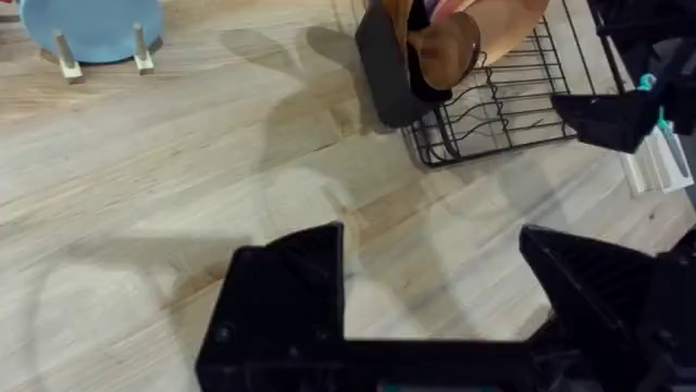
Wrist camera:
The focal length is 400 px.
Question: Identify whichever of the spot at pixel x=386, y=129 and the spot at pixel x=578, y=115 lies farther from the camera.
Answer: the spot at pixel x=386, y=129

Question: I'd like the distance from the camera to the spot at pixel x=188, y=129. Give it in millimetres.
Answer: 450 mm

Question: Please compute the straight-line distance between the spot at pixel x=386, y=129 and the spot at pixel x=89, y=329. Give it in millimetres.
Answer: 418 mm

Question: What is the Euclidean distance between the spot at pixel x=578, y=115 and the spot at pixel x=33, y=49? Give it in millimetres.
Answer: 565 mm

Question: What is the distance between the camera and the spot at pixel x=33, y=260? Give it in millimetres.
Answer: 369 mm

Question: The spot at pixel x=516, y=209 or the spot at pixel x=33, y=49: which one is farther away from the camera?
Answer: the spot at pixel x=516, y=209

